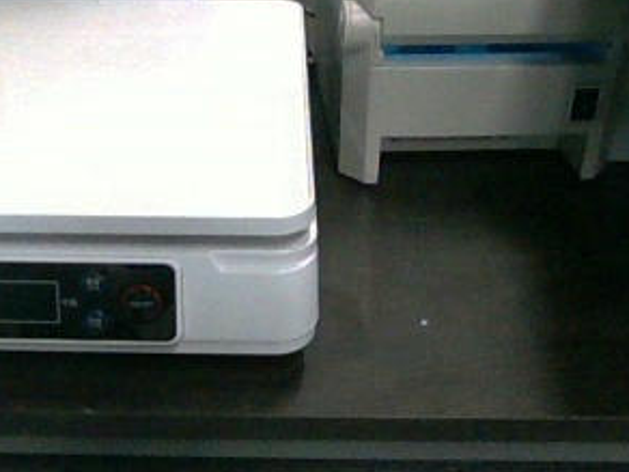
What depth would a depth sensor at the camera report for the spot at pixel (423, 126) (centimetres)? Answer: It's 54.9 centimeters away.
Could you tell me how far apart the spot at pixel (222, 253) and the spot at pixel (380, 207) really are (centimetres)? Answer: roughly 18.3 centimeters
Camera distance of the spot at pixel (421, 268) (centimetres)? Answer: It's 49.2 centimeters away.
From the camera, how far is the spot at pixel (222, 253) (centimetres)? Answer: It's 38.0 centimeters away.
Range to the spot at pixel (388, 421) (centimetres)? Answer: About 39.8 centimeters.
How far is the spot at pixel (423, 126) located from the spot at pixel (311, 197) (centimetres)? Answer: The distance is about 18.1 centimeters.
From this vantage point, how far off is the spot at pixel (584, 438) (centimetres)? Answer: I'd say 40.9 centimeters.
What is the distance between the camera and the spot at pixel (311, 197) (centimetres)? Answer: It's about 39.0 centimeters away.
